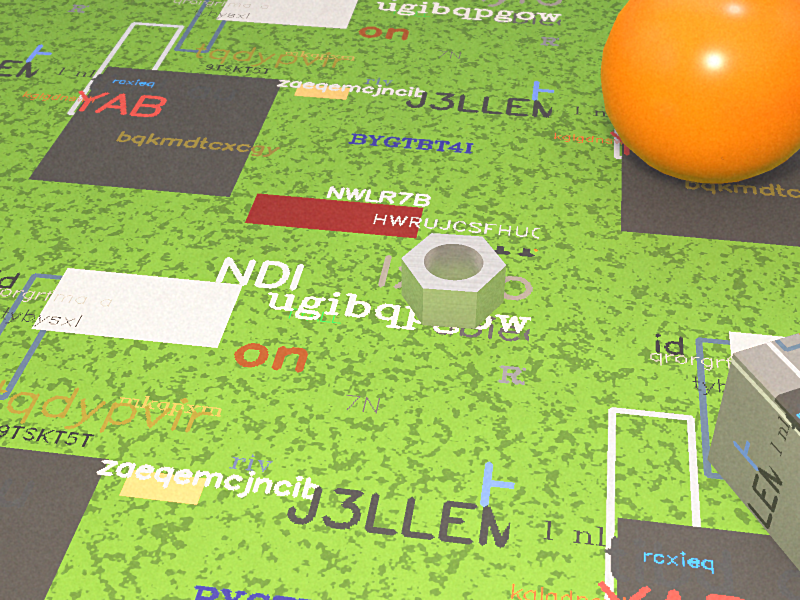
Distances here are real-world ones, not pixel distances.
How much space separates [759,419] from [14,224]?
0.762ft

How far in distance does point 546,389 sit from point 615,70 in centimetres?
11.2

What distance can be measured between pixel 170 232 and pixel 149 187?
27mm

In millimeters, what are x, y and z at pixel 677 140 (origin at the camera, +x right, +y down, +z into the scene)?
(84, -48, 356)

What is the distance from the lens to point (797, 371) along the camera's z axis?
26.4 cm

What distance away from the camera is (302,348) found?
32.5 cm

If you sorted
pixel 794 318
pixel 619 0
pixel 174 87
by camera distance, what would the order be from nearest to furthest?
1. pixel 794 318
2. pixel 174 87
3. pixel 619 0

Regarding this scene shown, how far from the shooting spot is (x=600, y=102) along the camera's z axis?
0.428m

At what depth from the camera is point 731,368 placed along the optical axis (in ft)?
0.891

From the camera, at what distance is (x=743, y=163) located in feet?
1.178

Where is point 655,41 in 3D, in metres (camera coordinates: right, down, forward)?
(0.076, -0.077, 0.351)

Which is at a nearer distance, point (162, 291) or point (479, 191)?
point (162, 291)

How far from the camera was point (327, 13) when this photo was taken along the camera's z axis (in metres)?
0.483

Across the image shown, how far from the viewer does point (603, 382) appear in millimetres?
314

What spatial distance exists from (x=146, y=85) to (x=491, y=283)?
0.585ft

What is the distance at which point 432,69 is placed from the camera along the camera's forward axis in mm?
447
